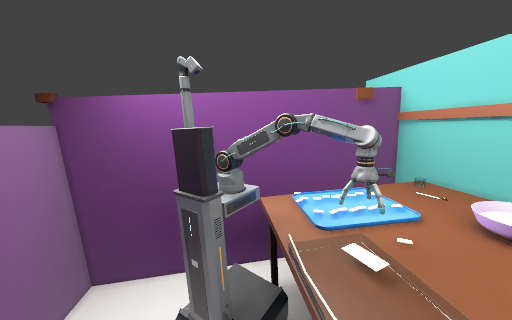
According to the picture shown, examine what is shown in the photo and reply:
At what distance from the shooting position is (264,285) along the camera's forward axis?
4.165 ft

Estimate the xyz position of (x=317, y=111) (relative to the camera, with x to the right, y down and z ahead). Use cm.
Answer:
(53.7, -42.3, 171.7)

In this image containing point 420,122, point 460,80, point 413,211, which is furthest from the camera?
point 420,122

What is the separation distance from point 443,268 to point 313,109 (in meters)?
1.315

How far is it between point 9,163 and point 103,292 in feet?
3.866

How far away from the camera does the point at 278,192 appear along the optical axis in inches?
70.36

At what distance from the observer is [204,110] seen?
5.180ft

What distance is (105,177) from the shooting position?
1.552 m

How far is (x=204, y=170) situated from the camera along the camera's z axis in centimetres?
83.0

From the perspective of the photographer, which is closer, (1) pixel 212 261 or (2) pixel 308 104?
(1) pixel 212 261

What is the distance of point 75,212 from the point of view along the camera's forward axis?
5.124 ft

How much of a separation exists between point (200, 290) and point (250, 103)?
4.284ft

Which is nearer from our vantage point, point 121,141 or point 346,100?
point 121,141

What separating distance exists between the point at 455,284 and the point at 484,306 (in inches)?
3.06

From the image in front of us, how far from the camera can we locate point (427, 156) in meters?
1.613

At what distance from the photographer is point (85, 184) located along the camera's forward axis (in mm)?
1539

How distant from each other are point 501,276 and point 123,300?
2147mm

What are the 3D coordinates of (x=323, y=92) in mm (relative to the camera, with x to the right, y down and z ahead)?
(582, -582, 1697)

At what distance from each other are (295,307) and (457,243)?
1.051m

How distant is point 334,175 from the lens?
6.042ft

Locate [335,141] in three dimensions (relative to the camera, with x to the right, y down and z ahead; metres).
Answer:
(0.722, -0.168, 1.788)

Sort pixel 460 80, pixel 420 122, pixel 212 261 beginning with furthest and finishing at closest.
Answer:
pixel 420 122, pixel 460 80, pixel 212 261
